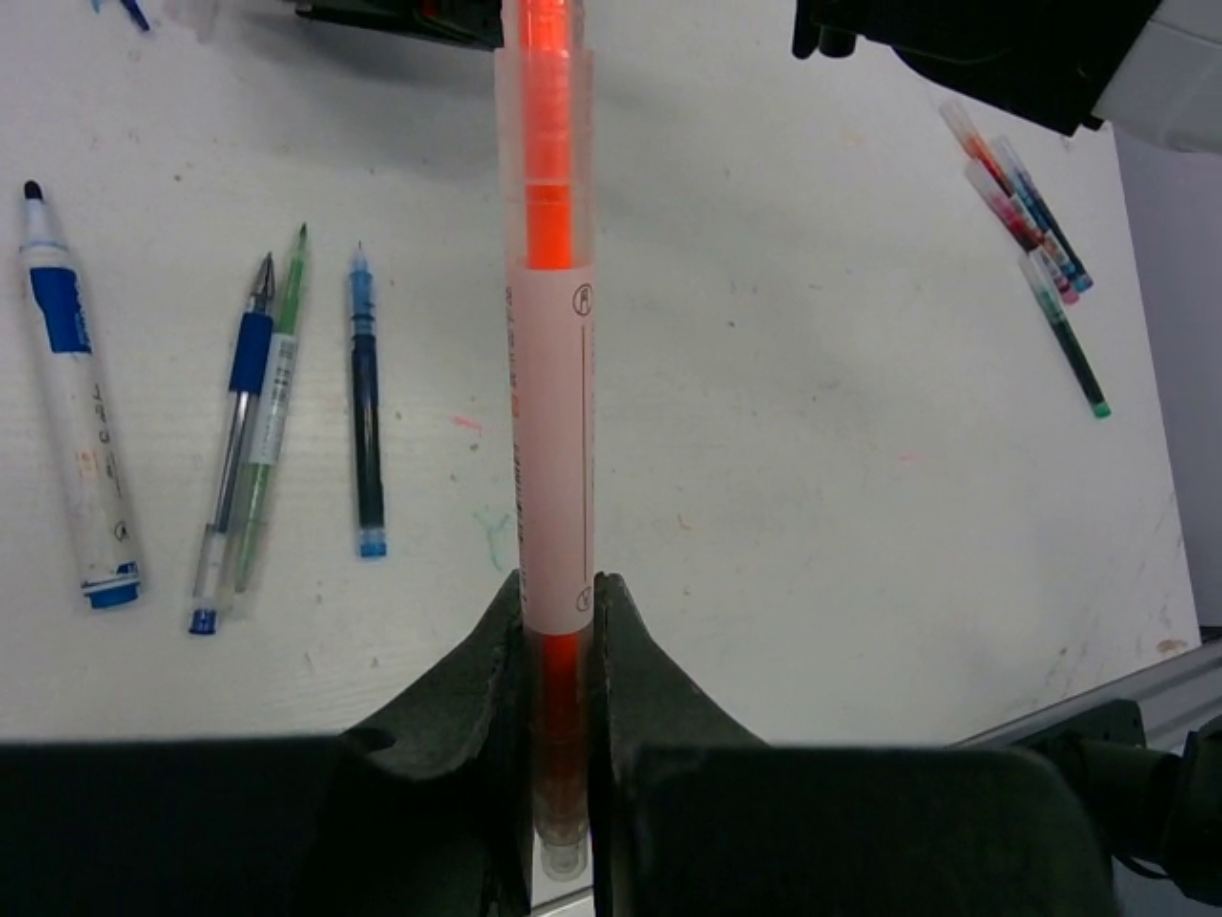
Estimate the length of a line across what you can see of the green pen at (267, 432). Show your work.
Real span ≈ 13.2 cm
Opposite edges: (234, 590), (307, 244)
Span in pixels = √((307 - 234)² + (590 - 244)²) = 354 px
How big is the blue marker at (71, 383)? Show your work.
Real span ≈ 13.9 cm
Opposite edges: (33, 183), (115, 607)
Span in pixels = √((115 - 33)² + (607 - 183)²) = 432 px
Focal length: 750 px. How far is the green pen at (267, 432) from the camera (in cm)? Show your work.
Distance = focal length × real span / span in pixels = 750 × 13.2 / 354 = 28.0 cm
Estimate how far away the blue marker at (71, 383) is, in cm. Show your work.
Distance = focal length × real span / span in pixels = 750 × 13.9 / 432 = 24.1 cm
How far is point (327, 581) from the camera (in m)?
0.274
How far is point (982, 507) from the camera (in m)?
0.482
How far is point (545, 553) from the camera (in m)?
0.092
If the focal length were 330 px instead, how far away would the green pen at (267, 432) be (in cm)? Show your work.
Distance = focal length × real span / span in pixels = 330 × 13.2 / 354 = 12.3 cm
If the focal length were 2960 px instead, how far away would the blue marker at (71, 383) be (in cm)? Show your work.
Distance = focal length × real span / span in pixels = 2960 × 13.9 / 432 = 95.2 cm
